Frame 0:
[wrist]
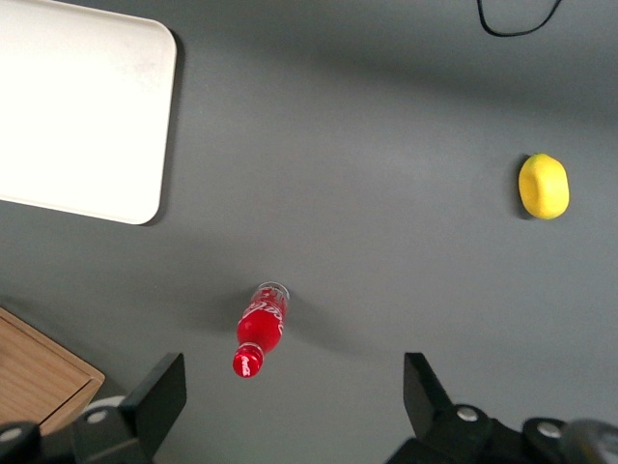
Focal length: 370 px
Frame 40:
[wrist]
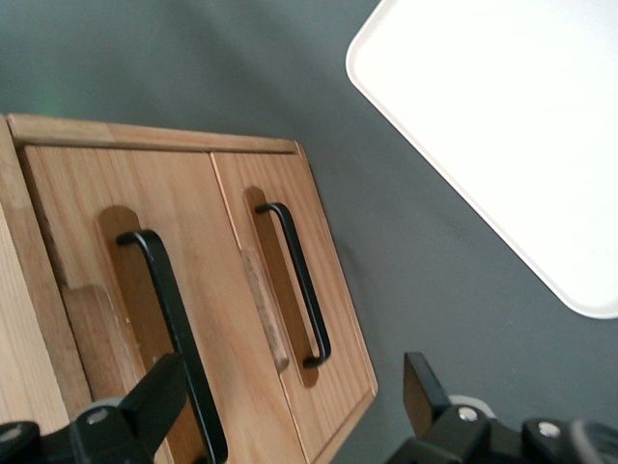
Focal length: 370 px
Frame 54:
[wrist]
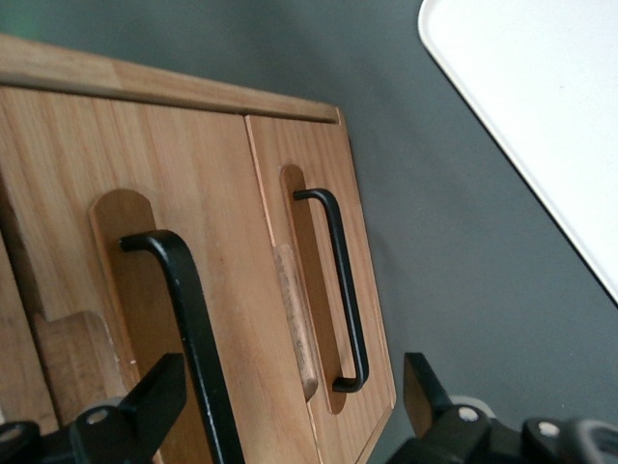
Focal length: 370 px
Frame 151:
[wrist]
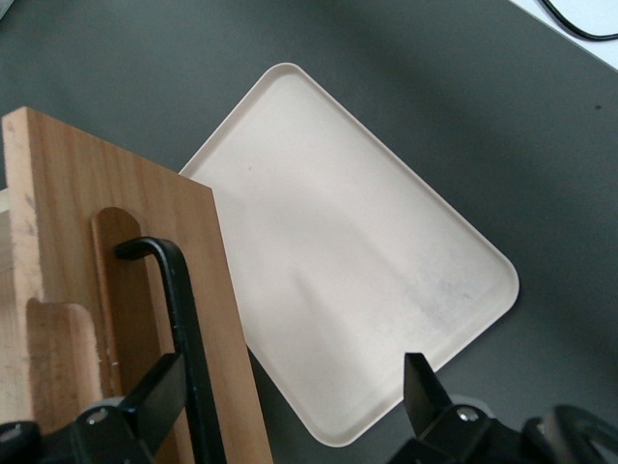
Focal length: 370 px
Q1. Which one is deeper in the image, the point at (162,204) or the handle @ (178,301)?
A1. The point at (162,204).

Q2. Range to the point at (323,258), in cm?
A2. 42.0 cm.

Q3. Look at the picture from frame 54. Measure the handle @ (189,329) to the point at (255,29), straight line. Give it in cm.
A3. 39.3 cm.

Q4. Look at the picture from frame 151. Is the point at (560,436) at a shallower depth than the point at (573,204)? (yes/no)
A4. Yes.

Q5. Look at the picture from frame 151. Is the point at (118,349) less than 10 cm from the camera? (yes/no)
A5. No.

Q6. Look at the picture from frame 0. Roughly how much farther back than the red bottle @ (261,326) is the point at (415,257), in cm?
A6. 11.8 cm.

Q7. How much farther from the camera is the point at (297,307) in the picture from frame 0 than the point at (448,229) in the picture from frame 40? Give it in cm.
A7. 13.6 cm.

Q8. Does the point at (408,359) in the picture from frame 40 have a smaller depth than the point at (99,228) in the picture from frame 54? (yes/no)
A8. Yes.

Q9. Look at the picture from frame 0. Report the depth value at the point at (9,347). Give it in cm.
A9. 51.0 cm.

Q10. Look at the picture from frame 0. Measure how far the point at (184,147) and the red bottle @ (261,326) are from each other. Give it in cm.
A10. 27.0 cm.

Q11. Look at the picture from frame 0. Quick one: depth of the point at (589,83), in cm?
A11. 48.8 cm.

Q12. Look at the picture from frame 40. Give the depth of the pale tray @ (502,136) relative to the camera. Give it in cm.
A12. 36.6 cm.

